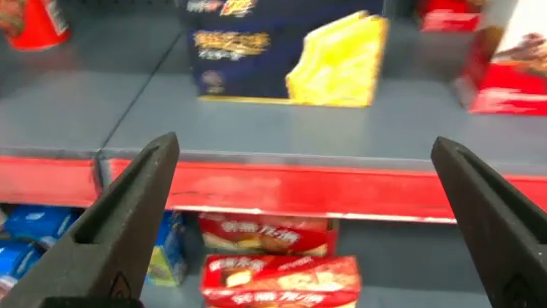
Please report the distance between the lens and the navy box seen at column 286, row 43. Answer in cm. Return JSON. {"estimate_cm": 27.3}
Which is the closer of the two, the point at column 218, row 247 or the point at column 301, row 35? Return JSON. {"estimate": "point at column 301, row 35"}
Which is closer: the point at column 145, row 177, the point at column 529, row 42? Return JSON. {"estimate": "point at column 145, row 177"}
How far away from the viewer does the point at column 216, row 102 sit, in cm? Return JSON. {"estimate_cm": 31.9}
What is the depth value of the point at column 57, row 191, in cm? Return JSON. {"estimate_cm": 28.7}
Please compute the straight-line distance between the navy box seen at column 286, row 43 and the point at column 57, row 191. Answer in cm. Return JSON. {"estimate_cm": 23.1}
